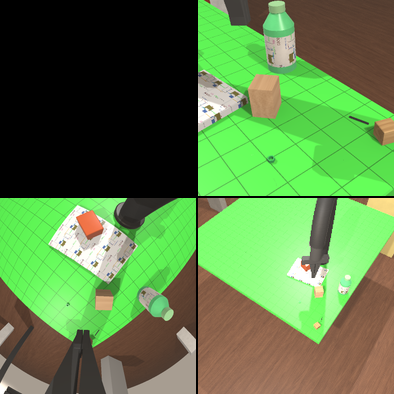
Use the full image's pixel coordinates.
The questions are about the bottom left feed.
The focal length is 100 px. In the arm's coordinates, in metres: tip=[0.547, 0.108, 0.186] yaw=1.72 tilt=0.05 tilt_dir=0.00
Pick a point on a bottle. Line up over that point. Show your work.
Bottle: pixel (154, 303)
Where the gripper would land: (88, 293)
Gap right in the picture ≈ 0.159 m
Gap up in the picture ≈ 0.018 m (measured parallel to the ground, though from here the point appears below the landing spot)
Picture right, in the arm's axes = (cos(yaw), sin(yaw)) = (cos(1.72), sin(1.72)) = (-0.149, 0.989)
Picture up, in the arm's axes = (-sin(yaw), cos(yaw)) = (-0.989, -0.149)
Move = gap right * picture right + gap up * picture up = 0.159 * (-0.149, 0.989) + 0.018 * (-0.989, -0.149) = (-0.041, 0.155) m
Goal = tip + move = (0.547, 0.108) + (-0.041, 0.155) = (0.506, 0.263) m
Distance to move = sqrt((-0.041)^2 + 0.155^2) = 0.160 m
Lined up before the move (within 0.02 m)? 0.160 >= 0.02, so no
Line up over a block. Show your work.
Block: pixel (103, 299)
Where the gripper would land: (88, 293)
Gap right in the picture ≈ 0.039 m
Gap up in the picture ≈ 0.006 m (measured parallel to the ground, though from here the point appears below the landing spot)
Picture right, in the arm's axes = (cos(yaw), sin(yaw)) = (cos(1.72), sin(1.72)) = (-0.149, 0.989)
Picture up, in the arm's axes = (-sin(yaw), cos(yaw)) = (-0.989, -0.149)
Move = gap right * picture right + gap up * picture up = 0.039 * (-0.149, 0.989) + 0.006 * (-0.989, -0.149) = (-0.012, 0.038) m
Goal = tip + move = (0.547, 0.108) + (-0.012, 0.038) = (0.535, 0.146) m
Distance to move = sqrt((-0.012)^2 + 0.038^2) = 0.040 m
Lined up before the move (within 0.02 m)? 0.040 >= 0.02, so no
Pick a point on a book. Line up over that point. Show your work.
Book: pixel (94, 250)
Where the gripper would land: (88, 293)
Gap right in the picture ≈ 0.013 m
Gap up in the picture ≈ 0.126 m
Picture right, in the arm's axes = (cos(yaw), sin(yaw)) = (cos(1.72), sin(1.72)) = (-0.149, 0.989)
Picture up, in the arm's axes = (-sin(yaw), cos(yaw)) = (-0.989, -0.149)
Move = gap right * picture right + gap up * picture up = 0.013 * (-0.149, 0.989) + 0.126 * (-0.989, -0.149) = (-0.127, -0.006) m
Goal = tip + move = (0.547, 0.108) + (-0.127, -0.006) = (0.420, 0.102) m
Distance to move = sqrt((-0.127)^2 + (-0.006)^2) = 0.127 m
Lined up before the move (within 0.02 m)? 0.127 >= 0.02, so no
